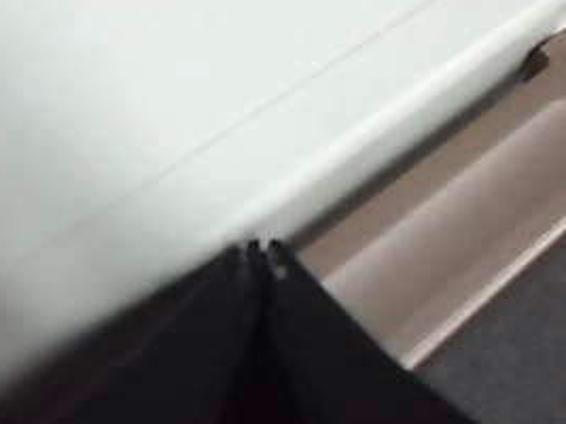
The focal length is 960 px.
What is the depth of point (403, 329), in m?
0.143
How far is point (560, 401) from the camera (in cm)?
34.0
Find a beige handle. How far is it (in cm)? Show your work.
Position in the image: (499, 185)
Edges: (456, 135), (552, 243)
Size in pixels = √((552 - 456)² + (243 - 135)²) = 144 px
Physical size ≈ 2.3 cm
Distance from the camera = focal length × physical size / size in pixels = 960 × 2.3 / 144 = 15.3 cm
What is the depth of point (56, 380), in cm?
12.7
